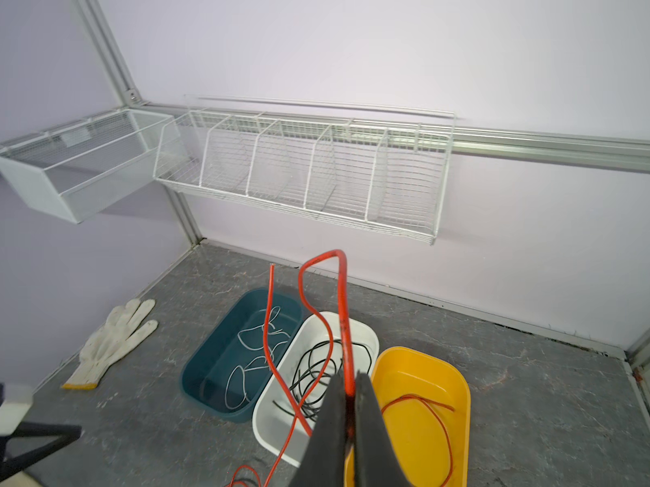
I'm wondering how far point (117,176) is from point (423,98). Report lengths in centimetres. Return JSON. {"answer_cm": 59.1}
Estimate the true distance between point (579,248) and point (358,368). Report lengths in centimetres. Return JSON. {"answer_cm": 46.7}
Need depth of point (358,368) from the camera. Report lengths in centimetres. Return JSON. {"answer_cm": 55.5}
Tell me which of point (423,98) and point (396,157) sits nearer to the lens. Return JSON. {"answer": "point (423,98)"}
Point (579,248) further away than point (200,272)? Return JSON. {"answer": false}
